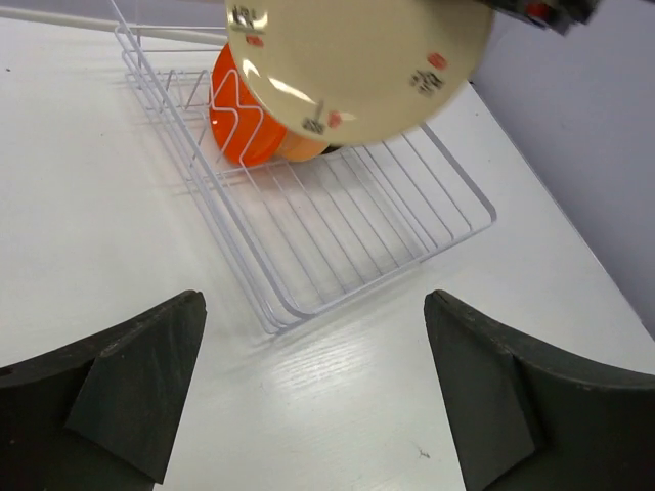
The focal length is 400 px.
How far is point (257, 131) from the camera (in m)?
0.45
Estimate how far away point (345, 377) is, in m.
0.41
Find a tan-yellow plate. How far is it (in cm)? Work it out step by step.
Pixel: (349, 72)
Edge pixels: (239, 72), (471, 72)
Apparent span = 471 − 239 = 232 px
Physical span ≈ 13.6 cm
Distance = focal length × physical span / apparent span = 400 × 13.6 / 232 = 23.4 cm
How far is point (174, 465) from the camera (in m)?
0.31
